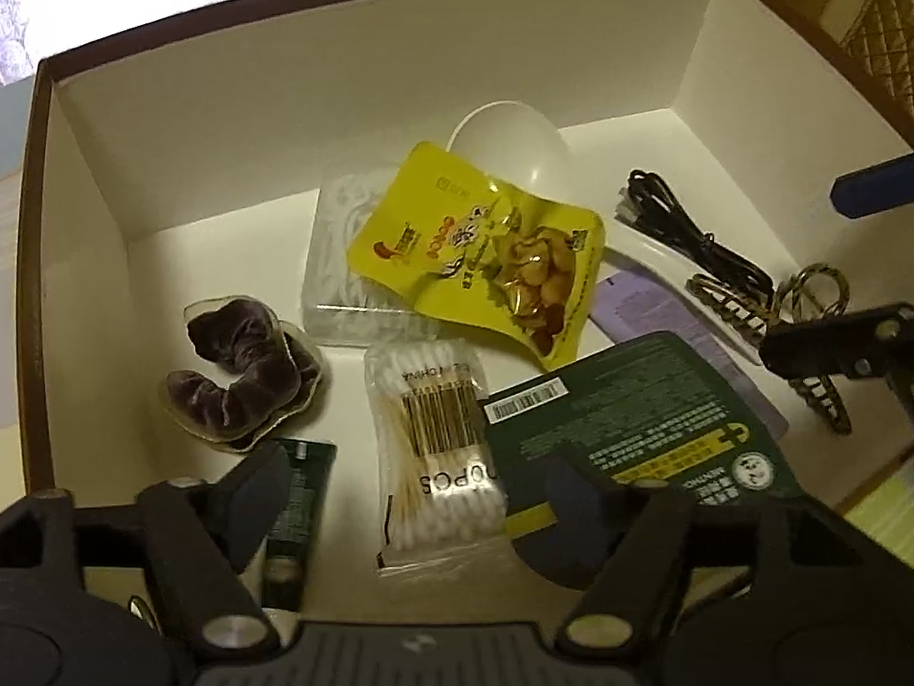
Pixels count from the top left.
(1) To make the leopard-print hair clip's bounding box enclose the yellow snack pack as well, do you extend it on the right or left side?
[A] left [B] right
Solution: [A] left
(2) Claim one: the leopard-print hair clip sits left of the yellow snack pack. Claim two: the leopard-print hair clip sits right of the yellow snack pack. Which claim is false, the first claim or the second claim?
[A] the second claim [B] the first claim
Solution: [B] the first claim
